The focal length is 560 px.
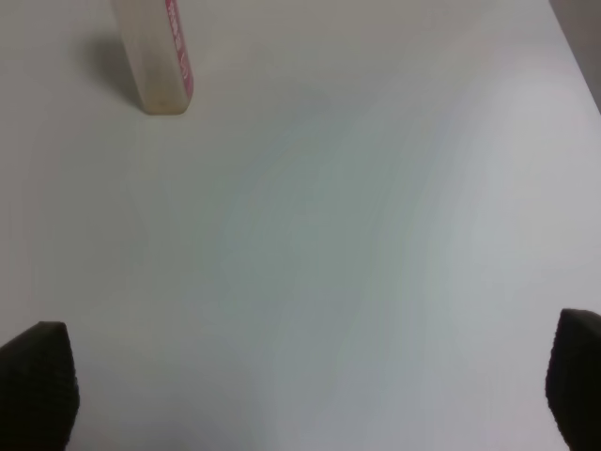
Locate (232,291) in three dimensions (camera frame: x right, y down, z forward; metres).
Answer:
(-0.045, 0.042, 0.384)

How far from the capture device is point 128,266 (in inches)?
15.65

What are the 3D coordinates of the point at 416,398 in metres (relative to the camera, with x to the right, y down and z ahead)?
(0.070, 0.100, 0.337)

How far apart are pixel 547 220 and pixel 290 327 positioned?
20.8 cm

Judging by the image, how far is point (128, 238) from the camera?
0.41m

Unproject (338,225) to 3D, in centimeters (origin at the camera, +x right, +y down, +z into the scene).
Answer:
(3.0, -0.2, 41.9)

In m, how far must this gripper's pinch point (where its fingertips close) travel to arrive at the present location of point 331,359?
0.24

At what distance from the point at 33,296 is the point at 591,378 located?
36.1cm

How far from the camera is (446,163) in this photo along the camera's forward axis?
1.502ft

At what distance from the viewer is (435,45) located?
1.833 ft

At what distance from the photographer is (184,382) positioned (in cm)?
34.4

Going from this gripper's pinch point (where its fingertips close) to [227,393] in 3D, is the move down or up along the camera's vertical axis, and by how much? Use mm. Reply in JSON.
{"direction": "down", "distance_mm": 67}

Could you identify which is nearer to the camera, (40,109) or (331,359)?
(331,359)

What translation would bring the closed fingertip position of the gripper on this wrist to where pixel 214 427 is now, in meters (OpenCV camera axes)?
(-0.053, 0.083, 0.207)

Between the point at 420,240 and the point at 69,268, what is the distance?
248 millimetres

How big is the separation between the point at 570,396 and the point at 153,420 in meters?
0.27

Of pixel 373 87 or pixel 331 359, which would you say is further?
pixel 373 87

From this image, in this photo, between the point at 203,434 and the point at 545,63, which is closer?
the point at 203,434

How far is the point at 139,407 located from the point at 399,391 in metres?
0.15

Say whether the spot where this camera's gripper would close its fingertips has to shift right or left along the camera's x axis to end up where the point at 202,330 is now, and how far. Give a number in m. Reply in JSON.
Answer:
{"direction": "left", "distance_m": 0.067}

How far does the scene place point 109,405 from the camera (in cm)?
33.6

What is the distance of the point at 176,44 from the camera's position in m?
0.45

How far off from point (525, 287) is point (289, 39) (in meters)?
0.33

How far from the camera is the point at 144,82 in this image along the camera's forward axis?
0.47 meters

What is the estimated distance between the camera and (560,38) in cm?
56.6
